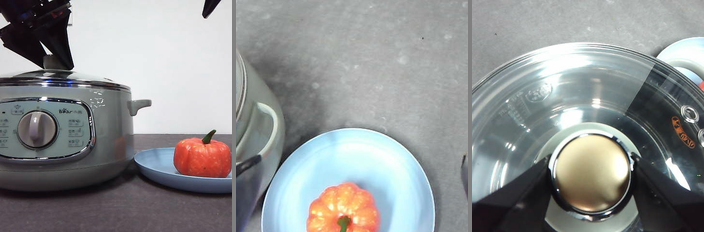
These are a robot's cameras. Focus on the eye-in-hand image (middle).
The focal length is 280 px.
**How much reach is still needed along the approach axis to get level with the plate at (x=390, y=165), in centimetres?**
19.8 centimetres

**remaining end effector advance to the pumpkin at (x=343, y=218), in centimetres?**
11.2 centimetres

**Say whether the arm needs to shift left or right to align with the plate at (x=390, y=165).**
right

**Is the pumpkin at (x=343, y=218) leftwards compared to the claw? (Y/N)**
Y

